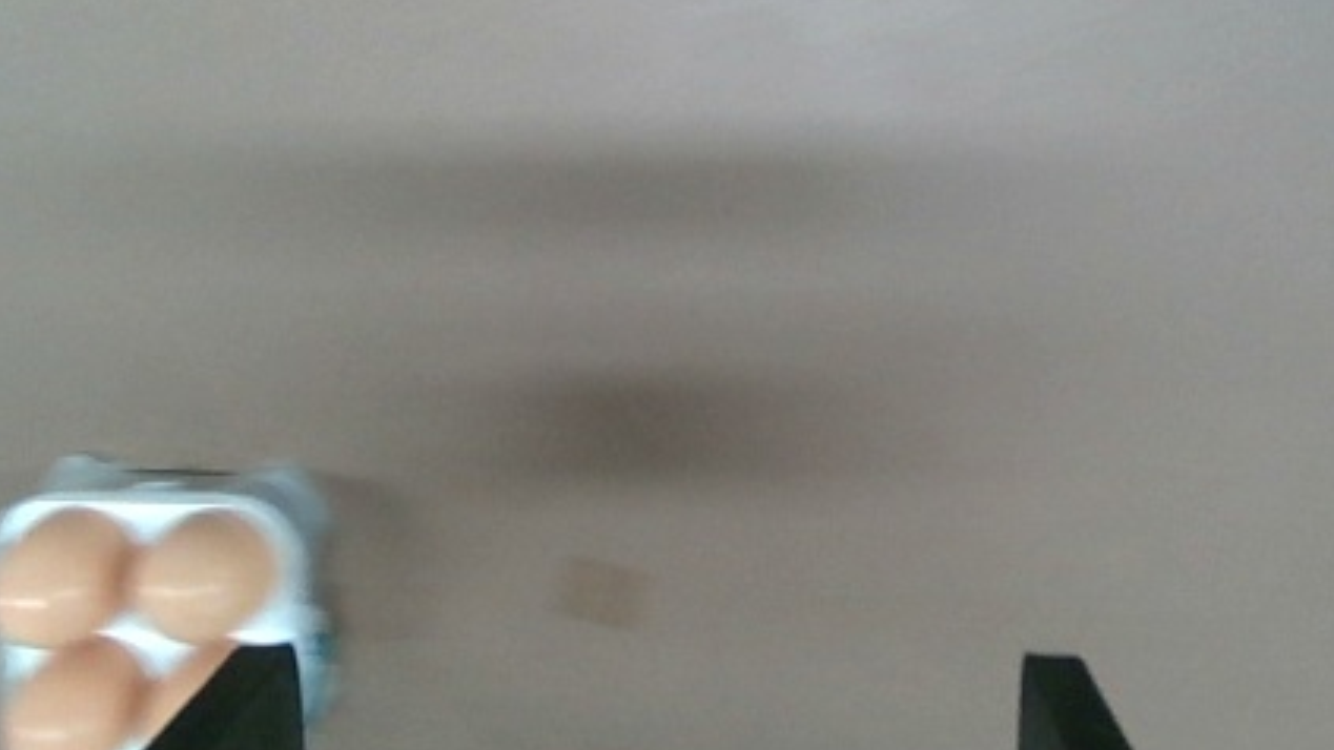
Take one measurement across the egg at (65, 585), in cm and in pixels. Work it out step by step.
Actual size: about 3.7 cm
Opposite edges: (19, 539), (102, 621)
Apparent size = sqrt((102 - 19)^2 + (621 - 539)^2) = 117 px
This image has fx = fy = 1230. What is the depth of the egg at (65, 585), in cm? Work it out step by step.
Distance = focal length * actual size / apparent size = 1230 * 3.7 / 117 = 38.9 cm
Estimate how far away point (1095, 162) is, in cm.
41.6
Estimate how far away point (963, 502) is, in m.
0.434
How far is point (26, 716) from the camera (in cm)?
38.7
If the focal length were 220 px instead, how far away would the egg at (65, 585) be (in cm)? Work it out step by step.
Distance = focal length * actual size / apparent size = 220 * 3.7 / 117 = 7.0 cm
